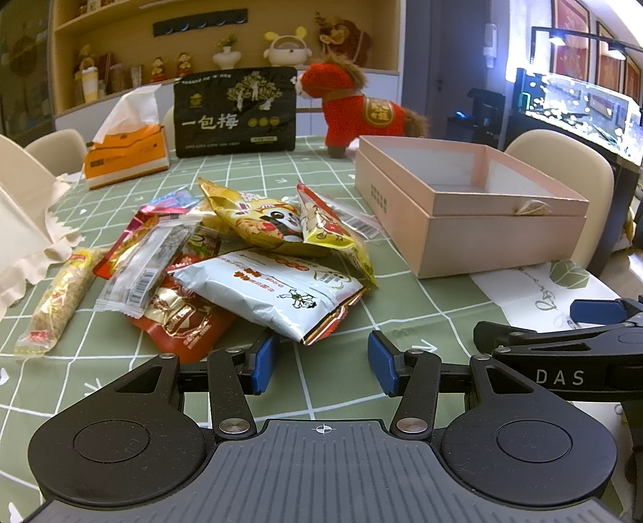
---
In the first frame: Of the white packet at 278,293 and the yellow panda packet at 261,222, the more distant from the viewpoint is the yellow panda packet.
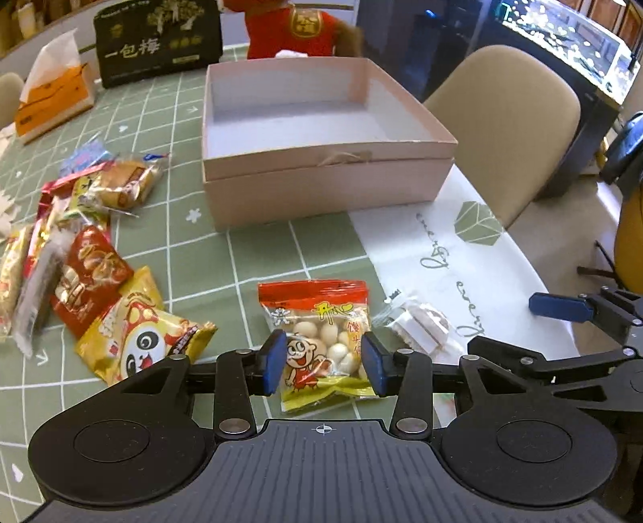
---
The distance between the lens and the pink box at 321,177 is twenty-one centimetres.
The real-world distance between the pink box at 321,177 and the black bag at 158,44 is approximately forty-three centimetres.
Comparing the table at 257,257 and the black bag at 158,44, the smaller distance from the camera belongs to the table.
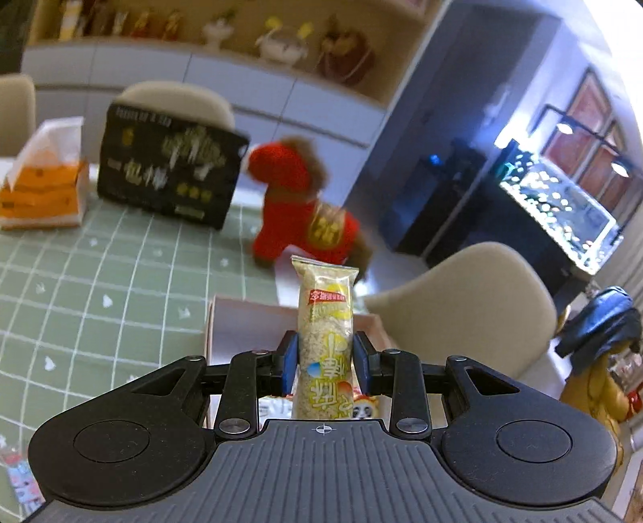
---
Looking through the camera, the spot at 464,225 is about two hundred four centimetres away.
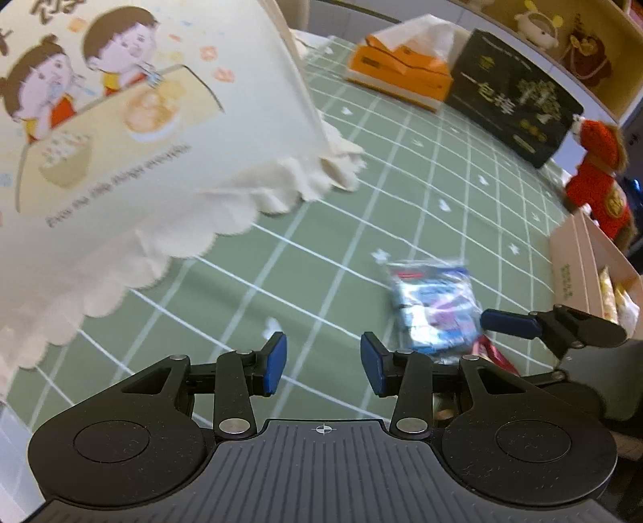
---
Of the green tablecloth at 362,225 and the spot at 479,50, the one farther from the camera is the spot at 479,50.
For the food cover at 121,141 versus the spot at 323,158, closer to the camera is the food cover at 121,141.
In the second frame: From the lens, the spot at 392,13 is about two hundred four centimetres away.
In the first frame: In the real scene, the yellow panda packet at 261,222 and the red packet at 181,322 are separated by eight centimetres, point to point.
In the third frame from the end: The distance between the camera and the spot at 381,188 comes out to twenty-three centimetres.
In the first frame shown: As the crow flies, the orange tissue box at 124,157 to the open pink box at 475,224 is forty-nine centimetres.
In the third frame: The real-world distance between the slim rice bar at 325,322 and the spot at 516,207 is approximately two hundred one centimetres.
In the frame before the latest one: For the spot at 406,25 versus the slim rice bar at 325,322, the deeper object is the spot at 406,25.
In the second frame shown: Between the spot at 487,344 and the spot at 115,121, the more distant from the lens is the spot at 115,121.
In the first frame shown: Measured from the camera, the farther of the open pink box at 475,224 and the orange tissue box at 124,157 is the orange tissue box.
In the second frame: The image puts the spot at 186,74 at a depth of thirty-nine centimetres.
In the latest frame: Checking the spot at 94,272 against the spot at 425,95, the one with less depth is the spot at 94,272.
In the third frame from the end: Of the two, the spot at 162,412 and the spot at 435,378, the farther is the spot at 435,378.
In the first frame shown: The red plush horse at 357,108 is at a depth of forty-five centimetres.
